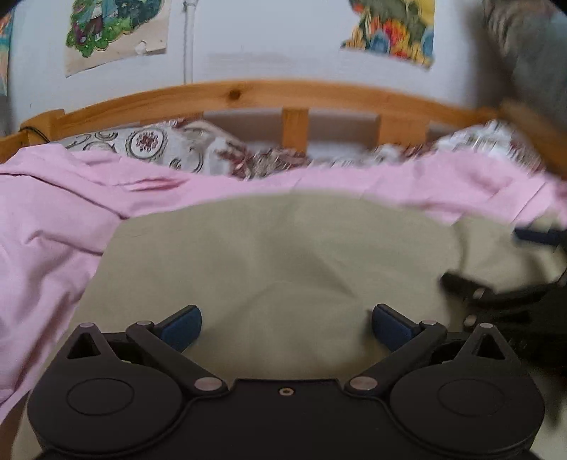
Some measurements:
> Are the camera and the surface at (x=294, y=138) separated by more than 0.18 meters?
yes
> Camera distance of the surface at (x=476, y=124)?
about 0.456 meters
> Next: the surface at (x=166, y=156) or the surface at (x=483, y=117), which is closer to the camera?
the surface at (x=166, y=156)
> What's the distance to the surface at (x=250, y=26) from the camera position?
about 0.378 meters
